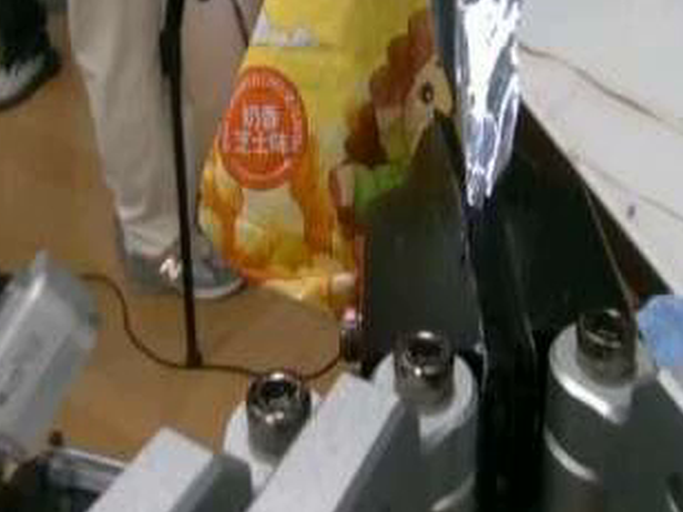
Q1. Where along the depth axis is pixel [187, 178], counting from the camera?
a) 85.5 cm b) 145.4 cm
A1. b)

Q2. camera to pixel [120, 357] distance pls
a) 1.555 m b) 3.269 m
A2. a)

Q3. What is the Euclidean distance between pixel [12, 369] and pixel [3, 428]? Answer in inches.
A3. 0.5 in

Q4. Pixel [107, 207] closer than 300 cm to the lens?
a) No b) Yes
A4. b)

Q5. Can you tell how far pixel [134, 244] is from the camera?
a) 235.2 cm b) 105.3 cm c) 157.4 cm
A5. c)

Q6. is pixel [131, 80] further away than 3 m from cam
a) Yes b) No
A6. b)

